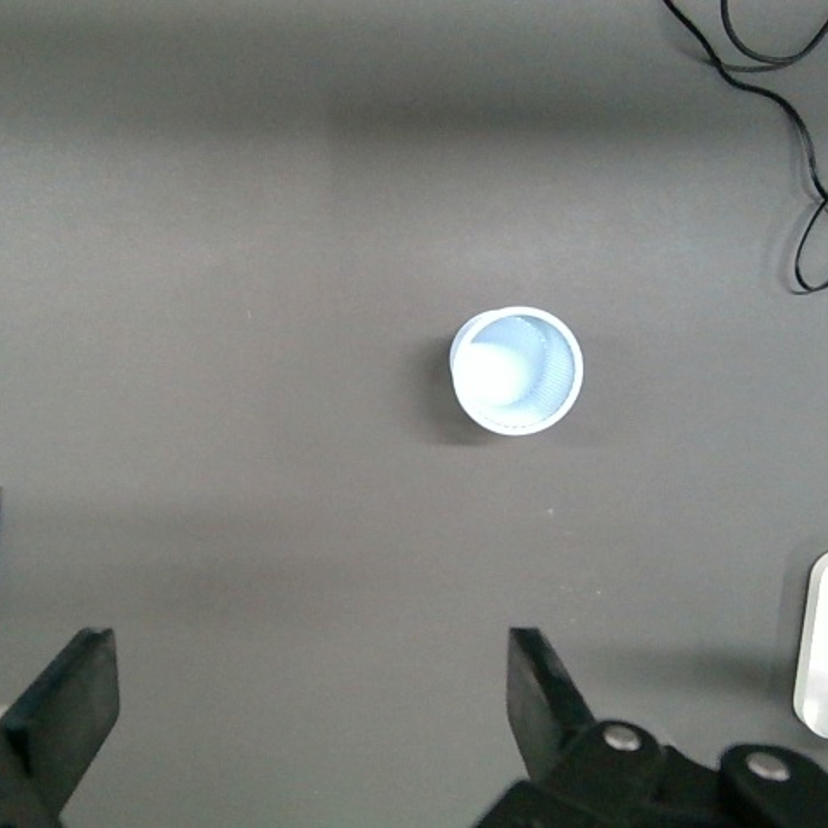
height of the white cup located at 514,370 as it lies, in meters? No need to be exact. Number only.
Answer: 0.09
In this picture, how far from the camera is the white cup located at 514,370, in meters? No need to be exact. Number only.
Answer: 0.56
